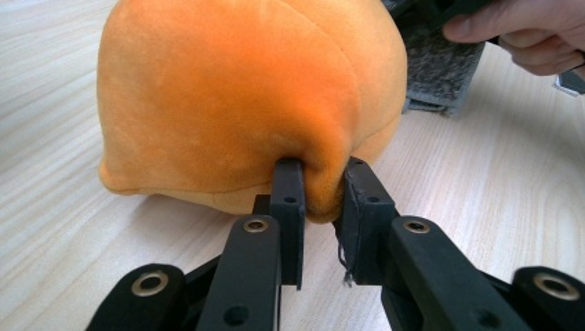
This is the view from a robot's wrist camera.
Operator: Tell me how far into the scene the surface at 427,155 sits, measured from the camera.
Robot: It's 19.7 centimetres away.
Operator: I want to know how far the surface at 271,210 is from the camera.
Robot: It's roughly 7.6 centimetres from the lens.
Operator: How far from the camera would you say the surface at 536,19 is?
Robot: Roughly 16.1 centimetres.
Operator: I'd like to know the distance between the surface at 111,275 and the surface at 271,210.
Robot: Approximately 9.7 centimetres.
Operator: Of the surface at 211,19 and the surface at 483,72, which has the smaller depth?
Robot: That would be the surface at 211,19.
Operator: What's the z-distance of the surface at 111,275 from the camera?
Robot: Roughly 12.9 centimetres from the viewpoint.
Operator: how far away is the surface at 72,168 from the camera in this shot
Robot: It's roughly 15.8 centimetres from the lens.
